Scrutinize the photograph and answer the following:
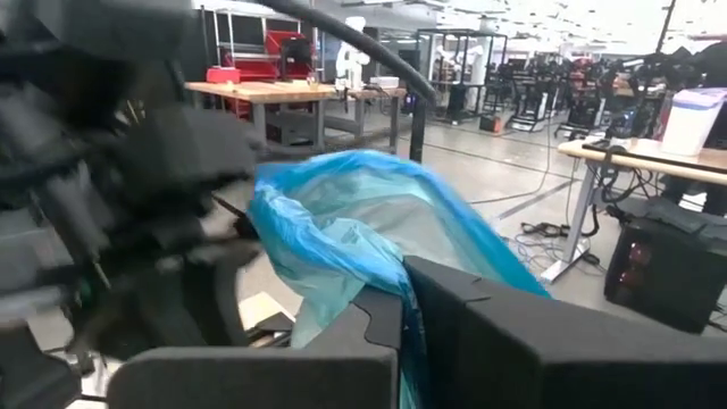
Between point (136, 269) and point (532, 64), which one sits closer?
point (136, 269)

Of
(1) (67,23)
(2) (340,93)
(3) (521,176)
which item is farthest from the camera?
(3) (521,176)

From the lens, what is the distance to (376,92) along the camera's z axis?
3364mm

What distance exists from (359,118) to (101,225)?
3.366 m

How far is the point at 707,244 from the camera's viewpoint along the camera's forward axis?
1768mm

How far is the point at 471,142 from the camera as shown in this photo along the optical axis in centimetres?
536.9

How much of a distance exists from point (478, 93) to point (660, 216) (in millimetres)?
4321

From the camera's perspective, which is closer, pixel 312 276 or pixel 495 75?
pixel 312 276

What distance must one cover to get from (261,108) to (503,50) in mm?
4416

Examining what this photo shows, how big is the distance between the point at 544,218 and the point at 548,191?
2.425ft

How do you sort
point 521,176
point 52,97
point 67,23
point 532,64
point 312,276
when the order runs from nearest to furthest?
point 312,276 < point 67,23 < point 52,97 < point 521,176 < point 532,64

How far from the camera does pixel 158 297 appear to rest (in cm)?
17.2

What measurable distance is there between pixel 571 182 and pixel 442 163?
1444 millimetres

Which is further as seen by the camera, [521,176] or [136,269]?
[521,176]

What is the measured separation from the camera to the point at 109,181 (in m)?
0.178

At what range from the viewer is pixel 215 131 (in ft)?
0.587

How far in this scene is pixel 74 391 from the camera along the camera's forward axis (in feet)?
1.459

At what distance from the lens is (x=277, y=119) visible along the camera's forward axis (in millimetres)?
3668

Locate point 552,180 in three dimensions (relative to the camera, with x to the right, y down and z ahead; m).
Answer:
(2.077, -0.292, 4.054)

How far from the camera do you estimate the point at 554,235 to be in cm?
284.7

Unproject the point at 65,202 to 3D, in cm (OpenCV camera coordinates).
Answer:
(-14.1, -0.2, 17.2)

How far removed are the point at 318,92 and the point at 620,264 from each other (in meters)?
2.476

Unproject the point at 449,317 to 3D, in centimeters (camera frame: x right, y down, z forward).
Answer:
(1.6, 2.1, 6.8)
